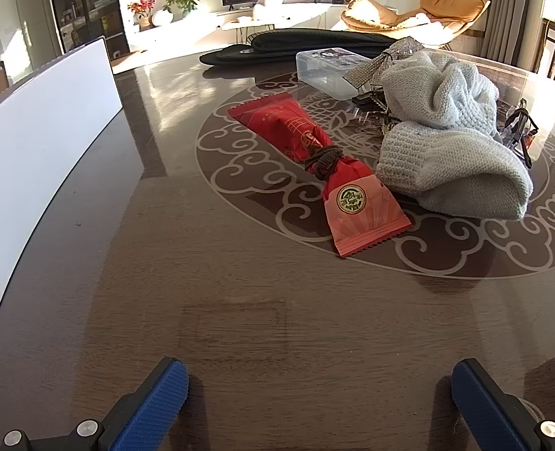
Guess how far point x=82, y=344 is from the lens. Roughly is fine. Roughly 5 inches.
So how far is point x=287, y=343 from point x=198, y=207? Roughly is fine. It comes to 4 inches.
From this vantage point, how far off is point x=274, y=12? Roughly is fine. Estimated at 83 inches.
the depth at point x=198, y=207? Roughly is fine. 7 inches from the camera.
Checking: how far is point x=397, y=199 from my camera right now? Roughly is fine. Close to 7 inches.
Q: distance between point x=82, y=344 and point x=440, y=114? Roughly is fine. About 9 inches.
